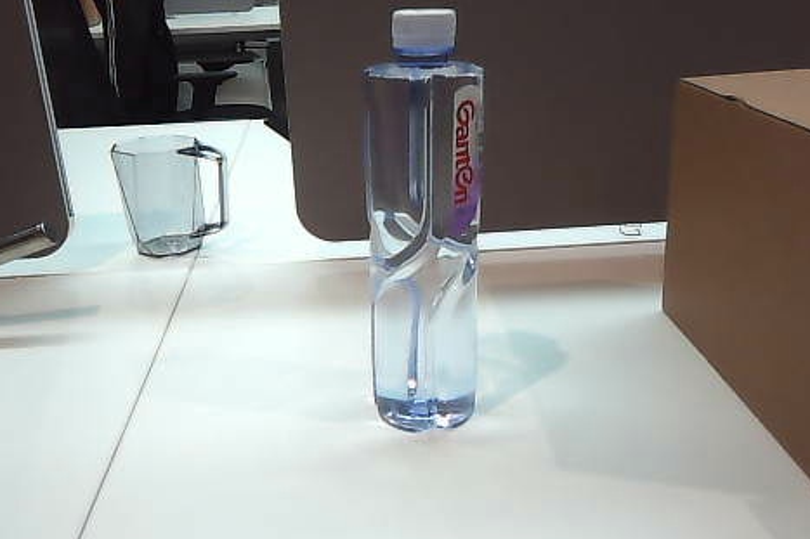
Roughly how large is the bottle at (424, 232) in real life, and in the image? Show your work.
Actual size ≈ 23.5 cm
Opposite edges: (424, 9), (424, 428)
Apparent size = 428 − 9 = 419 px
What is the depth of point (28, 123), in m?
0.664
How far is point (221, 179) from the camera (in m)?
0.778
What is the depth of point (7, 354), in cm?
58.8
